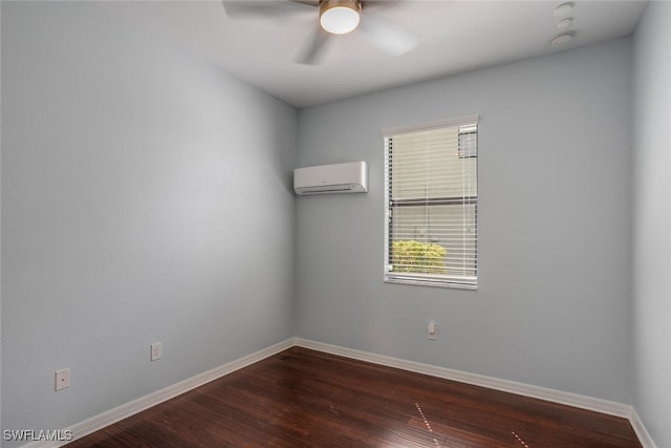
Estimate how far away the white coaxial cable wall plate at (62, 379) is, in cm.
197.5
